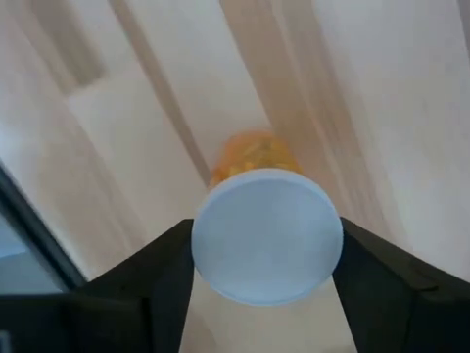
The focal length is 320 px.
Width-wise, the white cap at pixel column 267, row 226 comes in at 4.3 centimetres.
